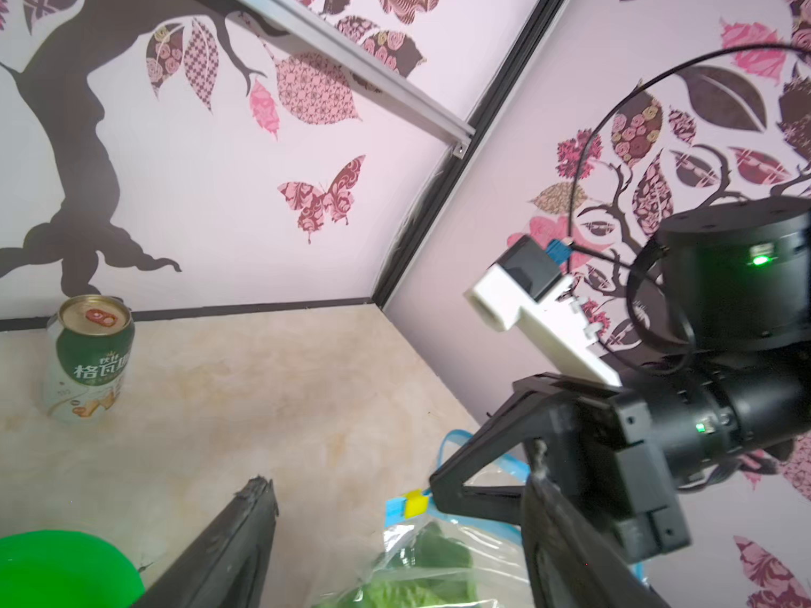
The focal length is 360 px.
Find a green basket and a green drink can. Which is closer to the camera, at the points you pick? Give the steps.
Green basket: pixel (41, 579), depth ≈ 21.9 cm
Green drink can: pixel (91, 330), depth ≈ 32.5 cm
Comparison: 21.9 < 32.5
Closer to the camera: green basket
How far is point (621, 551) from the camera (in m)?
0.157
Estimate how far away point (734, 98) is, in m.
0.532
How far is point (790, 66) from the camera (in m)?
0.495
